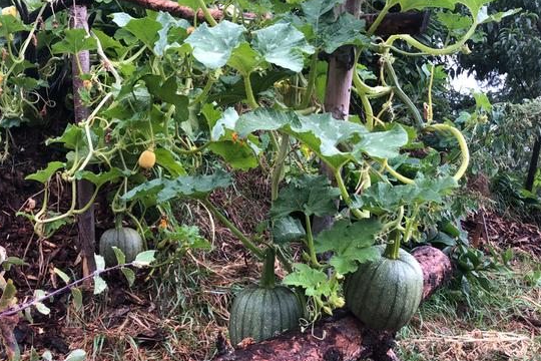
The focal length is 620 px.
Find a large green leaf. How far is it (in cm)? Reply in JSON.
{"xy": [327, 134], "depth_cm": 141.8}
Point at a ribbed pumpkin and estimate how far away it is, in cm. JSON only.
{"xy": [263, 308], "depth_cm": 171.1}
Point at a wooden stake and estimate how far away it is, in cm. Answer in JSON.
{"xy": [79, 117], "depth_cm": 257.3}
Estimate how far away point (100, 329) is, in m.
2.750
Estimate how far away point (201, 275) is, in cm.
322.4
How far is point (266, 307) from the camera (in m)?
1.714
